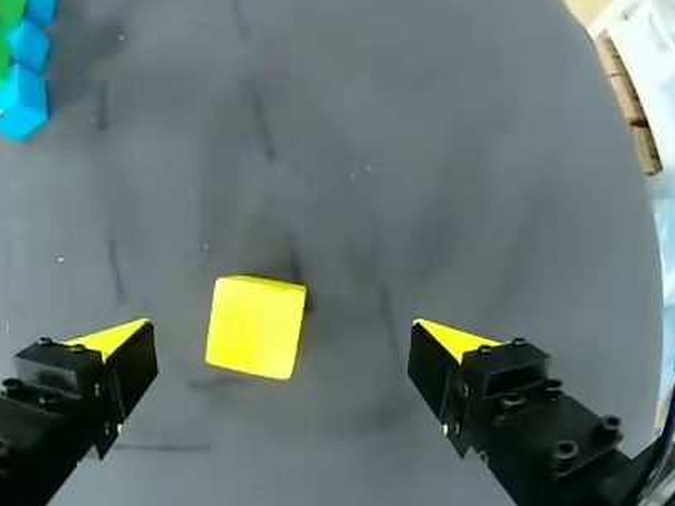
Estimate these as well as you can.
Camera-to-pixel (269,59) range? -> 0.147 m.
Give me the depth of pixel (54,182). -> 0.140 m.
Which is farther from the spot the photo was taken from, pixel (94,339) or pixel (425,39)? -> Pixel (425,39).
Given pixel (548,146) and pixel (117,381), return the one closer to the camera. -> Pixel (117,381).
